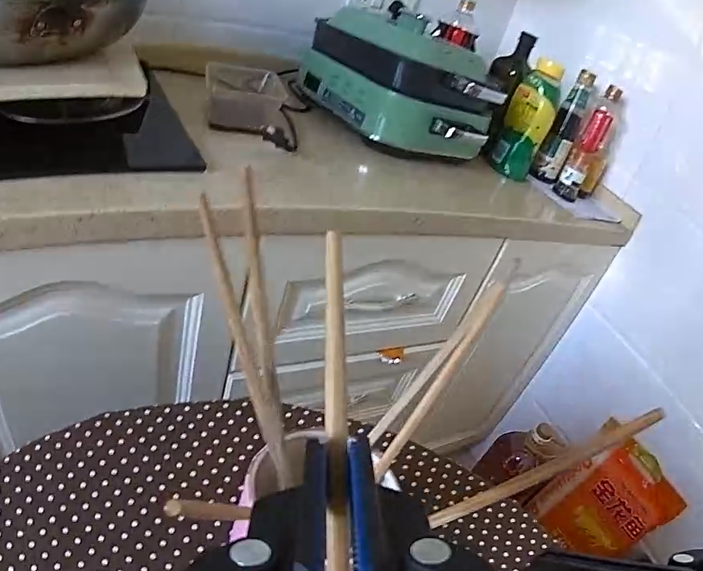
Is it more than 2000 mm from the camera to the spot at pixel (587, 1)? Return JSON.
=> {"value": false}
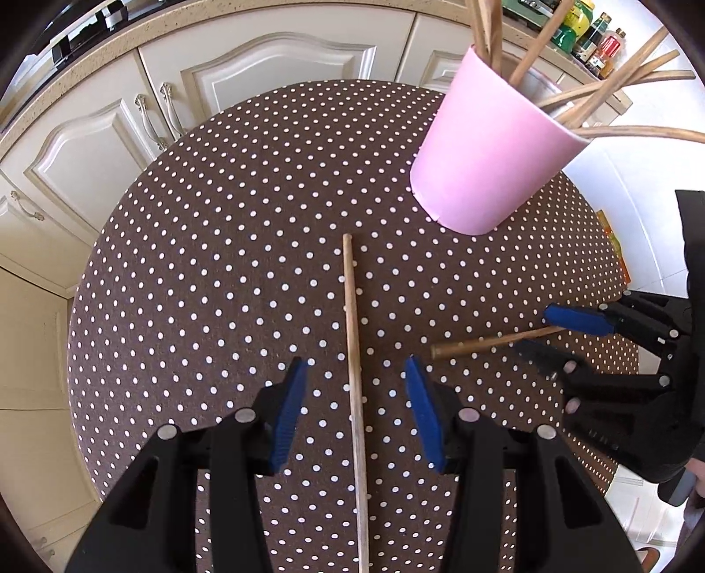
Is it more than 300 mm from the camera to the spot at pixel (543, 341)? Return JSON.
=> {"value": false}
